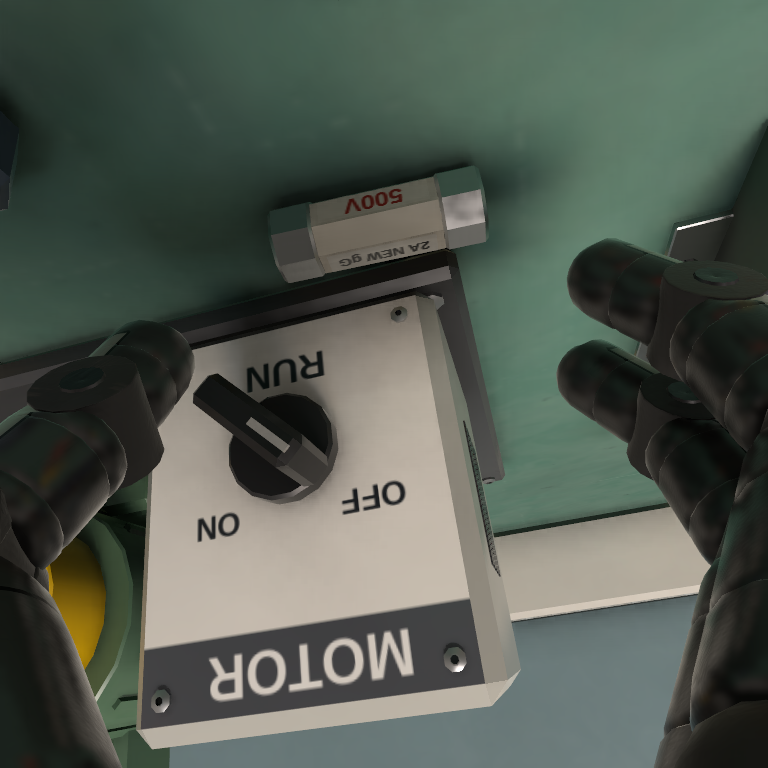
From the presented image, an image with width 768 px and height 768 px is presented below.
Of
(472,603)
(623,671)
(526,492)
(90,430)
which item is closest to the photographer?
(90,430)

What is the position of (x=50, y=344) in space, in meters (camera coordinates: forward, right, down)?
(0.216, -0.121, -0.014)

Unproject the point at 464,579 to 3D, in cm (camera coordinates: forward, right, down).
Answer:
(14.9, 2.0, 4.9)

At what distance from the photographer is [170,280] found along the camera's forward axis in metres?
0.192

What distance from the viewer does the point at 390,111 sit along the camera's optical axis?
144 mm

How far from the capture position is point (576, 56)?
13.7 cm

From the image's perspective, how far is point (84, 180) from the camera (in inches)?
5.96

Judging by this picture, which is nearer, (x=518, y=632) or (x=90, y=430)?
(x=90, y=430)

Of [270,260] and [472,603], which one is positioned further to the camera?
[270,260]

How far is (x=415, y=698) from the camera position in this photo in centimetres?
14.2

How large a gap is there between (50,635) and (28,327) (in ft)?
0.559

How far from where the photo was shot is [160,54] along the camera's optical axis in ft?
0.409

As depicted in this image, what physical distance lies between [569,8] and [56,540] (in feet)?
0.464

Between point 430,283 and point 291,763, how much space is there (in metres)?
0.636

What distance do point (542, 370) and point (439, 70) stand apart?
7.03 inches

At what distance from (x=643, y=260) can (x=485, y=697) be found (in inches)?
4.12

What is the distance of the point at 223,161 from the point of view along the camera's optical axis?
0.152 metres

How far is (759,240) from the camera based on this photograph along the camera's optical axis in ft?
0.593

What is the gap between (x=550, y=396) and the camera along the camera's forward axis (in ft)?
1.051

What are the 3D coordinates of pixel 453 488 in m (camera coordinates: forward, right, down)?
(0.160, 0.019, 0.028)

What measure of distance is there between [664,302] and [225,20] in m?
0.101

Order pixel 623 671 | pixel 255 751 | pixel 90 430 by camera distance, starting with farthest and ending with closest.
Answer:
pixel 255 751 → pixel 623 671 → pixel 90 430

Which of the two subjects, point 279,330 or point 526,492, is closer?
point 279,330
